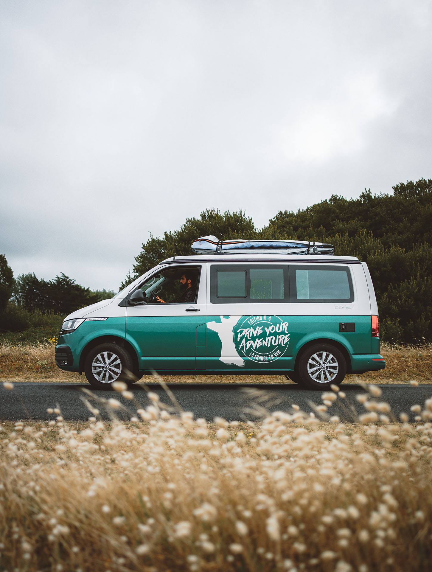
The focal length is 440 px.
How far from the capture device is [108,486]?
2.34 metres

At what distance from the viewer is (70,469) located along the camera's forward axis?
2.97 meters

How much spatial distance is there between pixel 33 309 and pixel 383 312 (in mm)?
25290

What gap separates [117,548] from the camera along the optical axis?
1.82 meters

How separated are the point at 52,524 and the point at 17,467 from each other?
3.62 ft

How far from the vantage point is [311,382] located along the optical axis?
24.3ft

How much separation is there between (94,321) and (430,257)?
1739 cm

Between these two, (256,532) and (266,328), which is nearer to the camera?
(256,532)

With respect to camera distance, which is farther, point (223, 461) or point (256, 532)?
point (223, 461)

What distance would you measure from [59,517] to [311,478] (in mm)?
1269

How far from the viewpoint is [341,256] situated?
792cm

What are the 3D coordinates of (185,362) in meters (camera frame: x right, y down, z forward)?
(-0.50, 1.25, 7.26)

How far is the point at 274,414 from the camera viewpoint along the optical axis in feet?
7.18

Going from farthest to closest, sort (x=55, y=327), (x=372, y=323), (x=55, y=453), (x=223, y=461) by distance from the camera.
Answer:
(x=55, y=327), (x=372, y=323), (x=55, y=453), (x=223, y=461)

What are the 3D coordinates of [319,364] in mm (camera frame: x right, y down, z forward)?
(1740, 1323, 7461)

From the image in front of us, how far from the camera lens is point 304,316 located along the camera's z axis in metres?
7.44

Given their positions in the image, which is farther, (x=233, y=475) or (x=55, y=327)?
(x=55, y=327)

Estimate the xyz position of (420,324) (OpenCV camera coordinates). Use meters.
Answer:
(7.94, 1.49, 17.22)

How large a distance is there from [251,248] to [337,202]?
25503 mm

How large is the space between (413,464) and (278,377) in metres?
8.02

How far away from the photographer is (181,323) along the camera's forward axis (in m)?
7.29

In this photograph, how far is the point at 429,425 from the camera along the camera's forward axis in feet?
7.93

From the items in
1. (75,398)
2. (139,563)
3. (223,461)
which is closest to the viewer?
(139,563)
